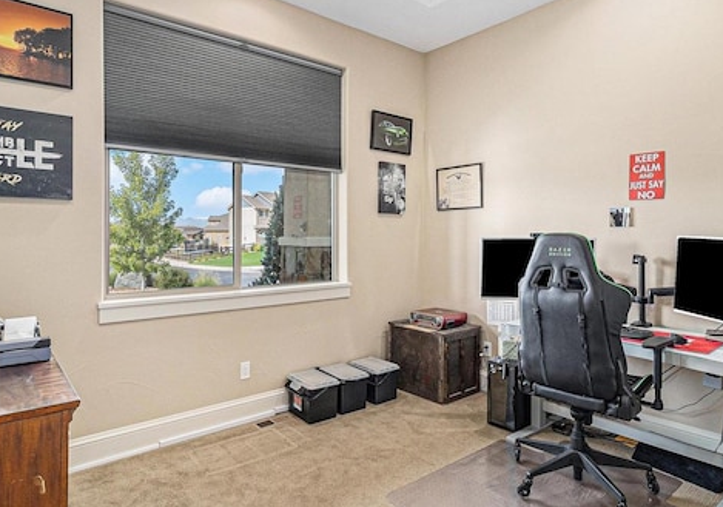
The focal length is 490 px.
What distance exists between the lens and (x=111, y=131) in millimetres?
2708

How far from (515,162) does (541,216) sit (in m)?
0.47

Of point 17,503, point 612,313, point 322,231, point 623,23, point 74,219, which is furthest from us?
point 322,231

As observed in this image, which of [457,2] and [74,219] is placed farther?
[457,2]

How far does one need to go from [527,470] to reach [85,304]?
2550mm

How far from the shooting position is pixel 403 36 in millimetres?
3992

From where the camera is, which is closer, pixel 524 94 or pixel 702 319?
pixel 702 319

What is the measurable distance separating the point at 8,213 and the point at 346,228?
85.2 inches

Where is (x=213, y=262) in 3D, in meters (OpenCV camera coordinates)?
(-0.99, 0.06, 3.24)

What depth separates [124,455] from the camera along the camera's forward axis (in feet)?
8.89

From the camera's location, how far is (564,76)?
3365mm

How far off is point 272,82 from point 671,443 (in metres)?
3.30

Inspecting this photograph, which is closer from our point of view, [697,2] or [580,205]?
[697,2]

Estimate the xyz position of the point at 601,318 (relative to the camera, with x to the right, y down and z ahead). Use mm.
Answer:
(1067, 289, 2167)

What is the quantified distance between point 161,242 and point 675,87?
3193 millimetres

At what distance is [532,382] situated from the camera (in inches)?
97.7

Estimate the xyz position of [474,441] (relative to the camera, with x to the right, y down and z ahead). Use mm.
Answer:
(689, 1155, 2969)

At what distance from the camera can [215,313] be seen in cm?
310

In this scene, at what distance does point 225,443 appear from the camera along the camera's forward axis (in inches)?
115

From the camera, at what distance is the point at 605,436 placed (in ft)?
9.99

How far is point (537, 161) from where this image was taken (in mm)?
3539

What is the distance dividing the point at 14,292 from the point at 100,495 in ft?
3.57

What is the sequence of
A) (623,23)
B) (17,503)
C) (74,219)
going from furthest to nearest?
(623,23), (74,219), (17,503)
